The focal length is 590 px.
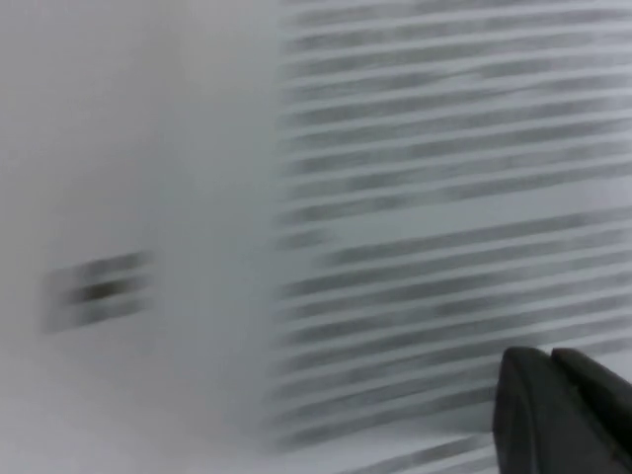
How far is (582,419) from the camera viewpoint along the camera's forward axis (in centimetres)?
8.4

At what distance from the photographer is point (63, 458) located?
0.14 meters

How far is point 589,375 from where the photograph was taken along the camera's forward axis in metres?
0.10

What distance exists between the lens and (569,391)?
9.3 cm

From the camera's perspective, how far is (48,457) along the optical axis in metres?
0.14

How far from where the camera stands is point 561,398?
90 millimetres

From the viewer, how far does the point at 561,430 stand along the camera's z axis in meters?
0.08

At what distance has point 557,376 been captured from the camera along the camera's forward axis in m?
0.10
